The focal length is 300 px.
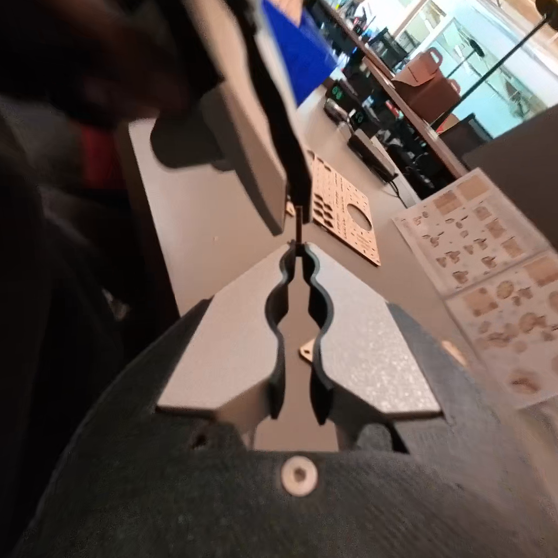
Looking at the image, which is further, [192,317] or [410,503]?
[192,317]

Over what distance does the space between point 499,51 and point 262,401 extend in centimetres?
694.0

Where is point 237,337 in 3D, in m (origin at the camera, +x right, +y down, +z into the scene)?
(-0.011, 0.016, 0.083)

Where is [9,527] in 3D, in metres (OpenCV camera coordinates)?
(-0.087, 0.081, 0.106)

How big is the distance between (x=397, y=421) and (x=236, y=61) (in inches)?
5.44

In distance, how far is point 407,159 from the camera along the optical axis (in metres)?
2.20

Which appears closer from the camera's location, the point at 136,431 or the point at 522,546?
the point at 522,546

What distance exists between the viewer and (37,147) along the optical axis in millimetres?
753

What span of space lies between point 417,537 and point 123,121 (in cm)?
19.9

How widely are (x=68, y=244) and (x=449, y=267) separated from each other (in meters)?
0.51

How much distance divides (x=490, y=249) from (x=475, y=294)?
78mm

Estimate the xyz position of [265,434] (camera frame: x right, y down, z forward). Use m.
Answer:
(-0.007, 0.090, 0.177)

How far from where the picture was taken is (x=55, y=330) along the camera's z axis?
0.454 ft

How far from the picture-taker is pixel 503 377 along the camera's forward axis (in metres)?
0.42

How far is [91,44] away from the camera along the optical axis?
125 millimetres

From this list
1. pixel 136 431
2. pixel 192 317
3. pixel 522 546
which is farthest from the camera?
pixel 192 317

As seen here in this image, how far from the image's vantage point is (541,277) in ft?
1.35

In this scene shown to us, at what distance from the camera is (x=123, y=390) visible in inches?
2.81

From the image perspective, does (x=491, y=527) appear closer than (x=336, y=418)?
Yes

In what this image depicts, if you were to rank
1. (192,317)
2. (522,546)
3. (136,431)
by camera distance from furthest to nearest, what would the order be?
1. (192,317)
2. (136,431)
3. (522,546)

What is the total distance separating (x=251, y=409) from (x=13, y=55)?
173mm

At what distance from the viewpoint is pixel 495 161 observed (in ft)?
1.60

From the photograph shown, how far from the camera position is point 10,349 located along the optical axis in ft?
0.37
